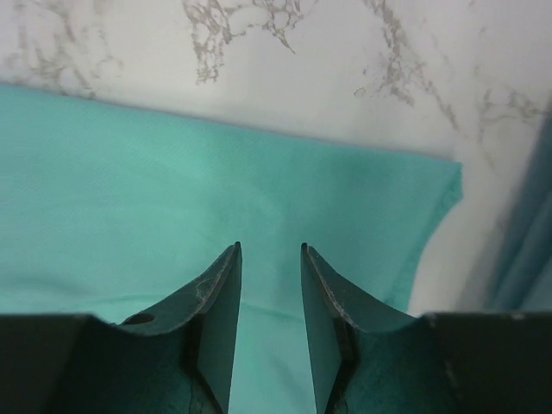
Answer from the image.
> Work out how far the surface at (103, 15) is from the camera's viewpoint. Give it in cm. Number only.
19.1
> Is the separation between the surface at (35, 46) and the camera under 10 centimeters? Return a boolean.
false
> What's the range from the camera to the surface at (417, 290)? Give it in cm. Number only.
19.4
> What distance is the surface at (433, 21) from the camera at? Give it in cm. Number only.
18.0
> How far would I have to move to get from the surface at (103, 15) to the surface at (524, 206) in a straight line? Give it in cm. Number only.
25.9
